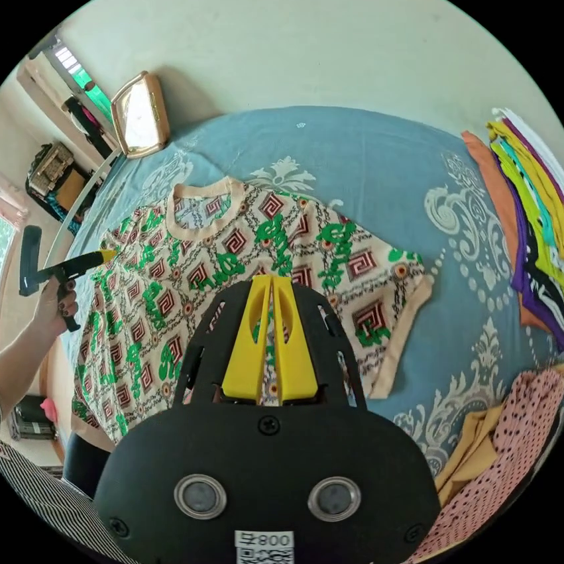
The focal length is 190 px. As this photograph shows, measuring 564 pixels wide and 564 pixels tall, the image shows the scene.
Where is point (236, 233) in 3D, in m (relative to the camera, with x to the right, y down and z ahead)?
(-0.072, -0.077, 0.283)

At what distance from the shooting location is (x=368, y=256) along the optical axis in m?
0.224

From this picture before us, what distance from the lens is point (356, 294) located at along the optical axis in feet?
0.652

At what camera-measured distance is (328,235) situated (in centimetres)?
24.9

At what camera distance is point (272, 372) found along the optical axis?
0.656 ft

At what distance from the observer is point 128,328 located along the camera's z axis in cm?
27.1

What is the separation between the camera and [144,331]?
0.864 feet

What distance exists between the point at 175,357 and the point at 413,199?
0.440m

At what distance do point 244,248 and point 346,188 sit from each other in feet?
0.619

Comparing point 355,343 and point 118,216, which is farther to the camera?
point 118,216

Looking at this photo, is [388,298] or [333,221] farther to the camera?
[333,221]

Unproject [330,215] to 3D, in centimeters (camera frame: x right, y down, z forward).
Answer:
(7.1, -9.6, 25.4)

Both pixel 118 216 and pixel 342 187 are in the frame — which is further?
pixel 118 216

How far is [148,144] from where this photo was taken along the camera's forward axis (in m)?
0.503

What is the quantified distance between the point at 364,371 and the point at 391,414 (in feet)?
0.221

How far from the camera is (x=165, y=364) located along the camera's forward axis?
0.233 m

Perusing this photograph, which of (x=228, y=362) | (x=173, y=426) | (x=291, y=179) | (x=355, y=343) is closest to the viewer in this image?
(x=173, y=426)

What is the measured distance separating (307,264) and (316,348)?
173mm

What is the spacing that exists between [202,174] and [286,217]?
0.259 m

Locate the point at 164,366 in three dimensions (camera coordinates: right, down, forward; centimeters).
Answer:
(-17.9, 13.2, 23.3)

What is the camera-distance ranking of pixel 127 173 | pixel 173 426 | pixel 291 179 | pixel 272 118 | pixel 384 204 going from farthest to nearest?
pixel 127 173 > pixel 272 118 > pixel 291 179 > pixel 384 204 > pixel 173 426

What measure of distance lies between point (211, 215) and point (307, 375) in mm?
321

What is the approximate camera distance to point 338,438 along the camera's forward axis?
0.135 feet
